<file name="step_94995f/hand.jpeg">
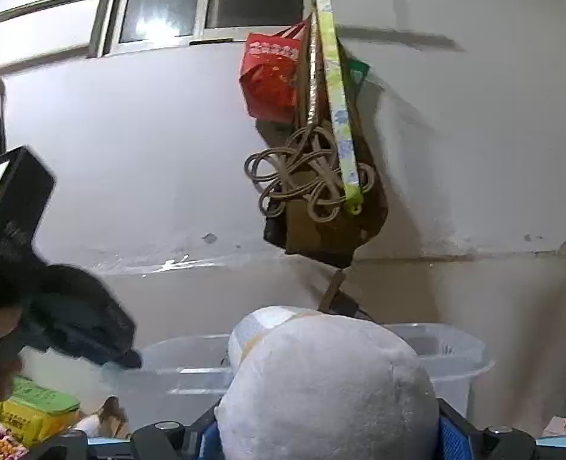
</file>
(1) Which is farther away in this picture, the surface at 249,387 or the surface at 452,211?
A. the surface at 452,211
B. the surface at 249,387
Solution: A. the surface at 452,211
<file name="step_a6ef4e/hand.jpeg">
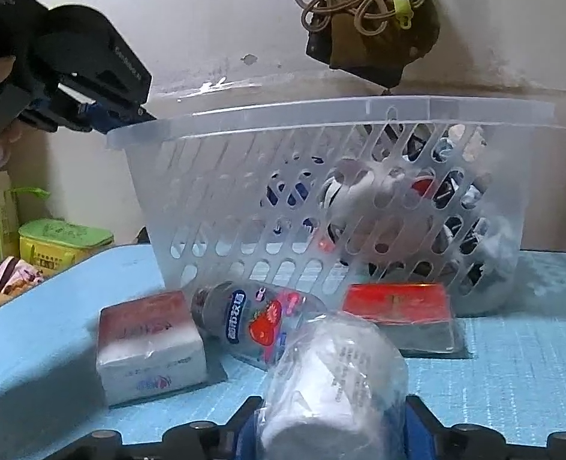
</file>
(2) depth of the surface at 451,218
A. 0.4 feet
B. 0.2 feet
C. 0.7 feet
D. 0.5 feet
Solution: C. 0.7 feet
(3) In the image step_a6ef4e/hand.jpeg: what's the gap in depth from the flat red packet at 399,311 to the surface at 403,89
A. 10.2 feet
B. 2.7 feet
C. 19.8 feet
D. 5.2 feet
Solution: B. 2.7 feet
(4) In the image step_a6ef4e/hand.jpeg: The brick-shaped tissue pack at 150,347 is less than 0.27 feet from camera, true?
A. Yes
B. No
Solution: B. No
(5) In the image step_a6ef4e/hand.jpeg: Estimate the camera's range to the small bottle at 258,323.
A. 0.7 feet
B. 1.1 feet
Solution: A. 0.7 feet
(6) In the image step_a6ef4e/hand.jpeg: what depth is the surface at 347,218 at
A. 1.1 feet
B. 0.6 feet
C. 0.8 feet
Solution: C. 0.8 feet
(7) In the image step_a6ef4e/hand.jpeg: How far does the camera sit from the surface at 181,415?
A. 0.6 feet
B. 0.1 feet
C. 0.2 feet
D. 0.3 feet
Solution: A. 0.6 feet
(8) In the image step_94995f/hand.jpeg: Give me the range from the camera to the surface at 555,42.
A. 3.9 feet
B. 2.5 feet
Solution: A. 3.9 feet
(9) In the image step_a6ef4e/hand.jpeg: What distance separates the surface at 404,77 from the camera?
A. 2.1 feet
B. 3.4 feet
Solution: B. 3.4 feet
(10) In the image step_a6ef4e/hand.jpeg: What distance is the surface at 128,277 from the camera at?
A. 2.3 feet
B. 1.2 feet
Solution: B. 1.2 feet
